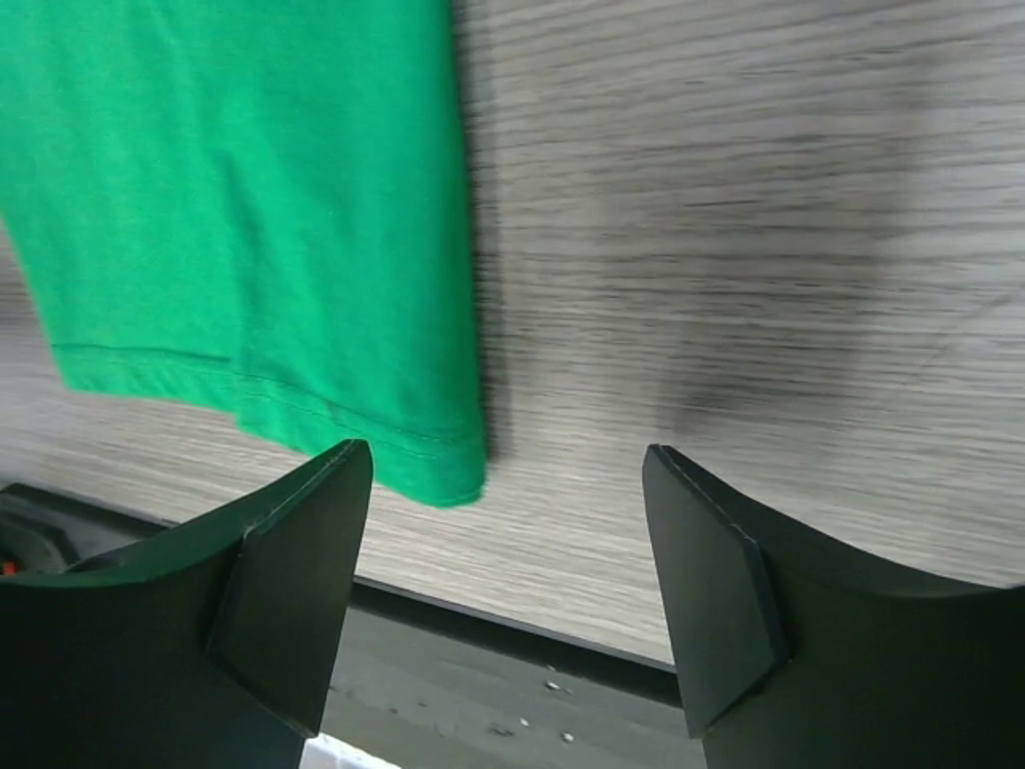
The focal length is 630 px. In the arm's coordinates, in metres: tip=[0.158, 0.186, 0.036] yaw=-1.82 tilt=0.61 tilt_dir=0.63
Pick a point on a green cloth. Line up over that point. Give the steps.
Green cloth: pixel (233, 175)
Going straight down, the gripper lands at: (546, 414)
Gap right in the picture ≈ -0.094 m
Gap up in the picture ≈ 0.054 m
Picture right, in the arm's axes = (cos(yaw), sin(yaw)) = (cos(-1.82), sin(-1.82)) = (-0.247, -0.969)
Picture up, in the arm's axes = (-sin(yaw), cos(yaw)) = (0.969, -0.247)
Move = gap right · picture right + gap up · picture up = -0.094 · (-0.247, -0.969) + 0.054 · (0.969, -0.247) = (0.076, 0.078) m
New position = tip + move = (0.158, 0.186) + (0.076, 0.078) = (0.234, 0.264) m
Length of the move = √(0.076² + 0.078²) = 0.109 m
Lined up to begin with (within 0.02 m)? 0.109 ≥ 0.02, so no
